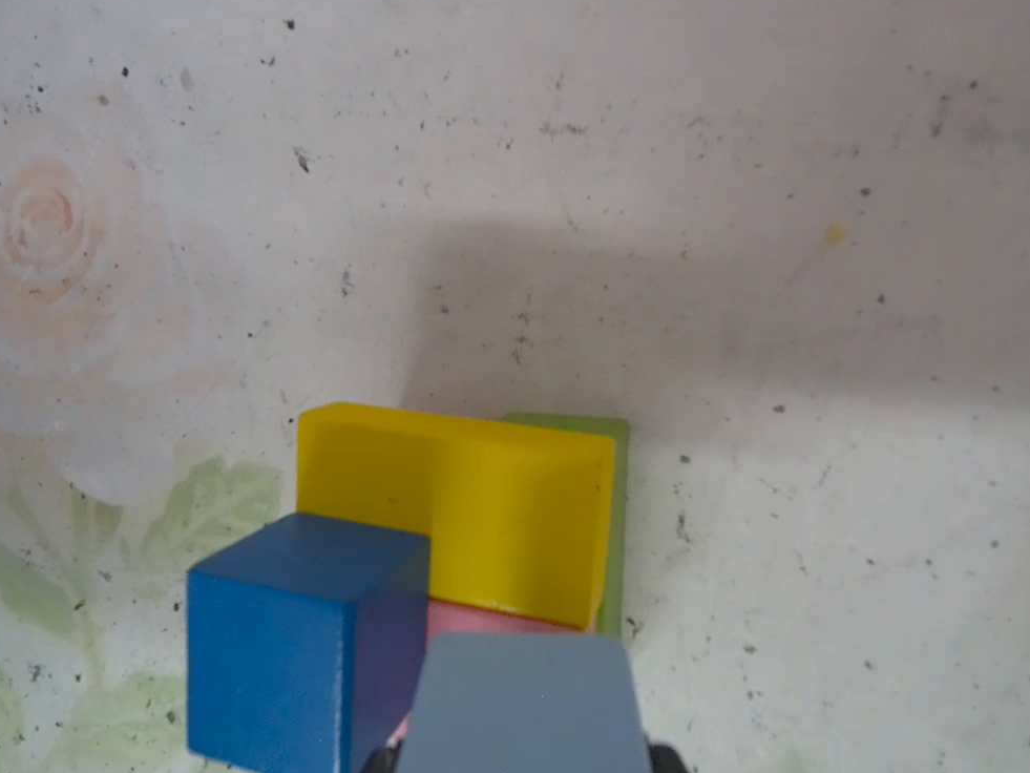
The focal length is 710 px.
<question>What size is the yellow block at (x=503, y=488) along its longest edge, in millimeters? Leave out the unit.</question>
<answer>60</answer>
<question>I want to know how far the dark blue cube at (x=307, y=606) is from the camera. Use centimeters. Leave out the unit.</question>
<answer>10.5</answer>
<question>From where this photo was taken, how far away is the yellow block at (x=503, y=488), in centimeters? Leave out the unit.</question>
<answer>12.6</answer>
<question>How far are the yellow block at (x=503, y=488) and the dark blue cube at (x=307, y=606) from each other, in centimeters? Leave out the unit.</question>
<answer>3.8</answer>
